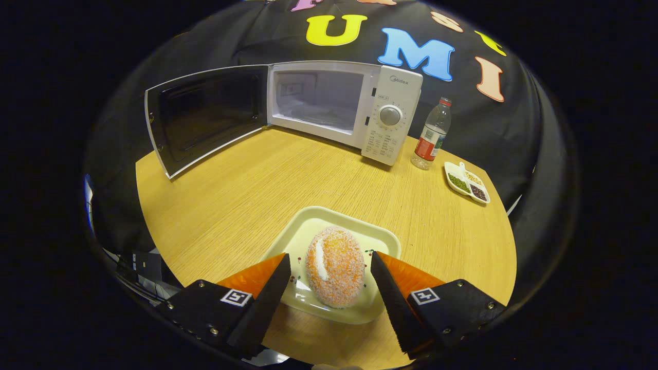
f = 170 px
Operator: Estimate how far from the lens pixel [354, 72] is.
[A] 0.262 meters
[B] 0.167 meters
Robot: [A] 0.262 meters
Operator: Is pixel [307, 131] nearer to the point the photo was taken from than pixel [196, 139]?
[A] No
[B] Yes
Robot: [A] No
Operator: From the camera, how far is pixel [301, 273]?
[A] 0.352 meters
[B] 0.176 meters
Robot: [B] 0.176 meters
